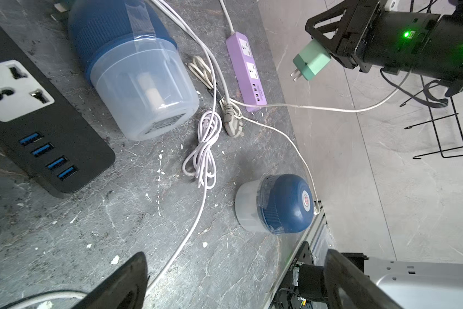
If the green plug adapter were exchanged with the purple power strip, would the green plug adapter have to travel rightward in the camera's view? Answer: no
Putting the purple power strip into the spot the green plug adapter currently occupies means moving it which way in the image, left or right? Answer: right
